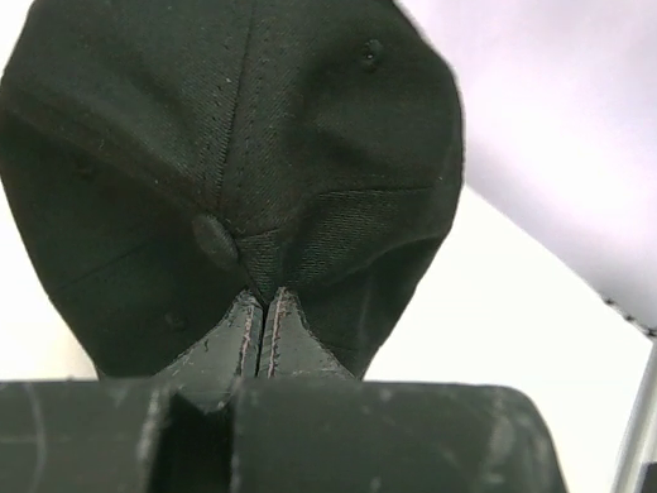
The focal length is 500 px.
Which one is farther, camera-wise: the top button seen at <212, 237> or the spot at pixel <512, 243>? spot at pixel <512, 243>
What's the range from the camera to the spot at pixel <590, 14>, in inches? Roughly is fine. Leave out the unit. 19
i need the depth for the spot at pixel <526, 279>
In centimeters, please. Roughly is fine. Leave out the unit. 58
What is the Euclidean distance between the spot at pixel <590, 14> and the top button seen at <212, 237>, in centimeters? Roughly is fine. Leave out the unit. 48
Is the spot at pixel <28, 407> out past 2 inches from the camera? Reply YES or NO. NO
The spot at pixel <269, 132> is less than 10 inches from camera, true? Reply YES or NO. YES
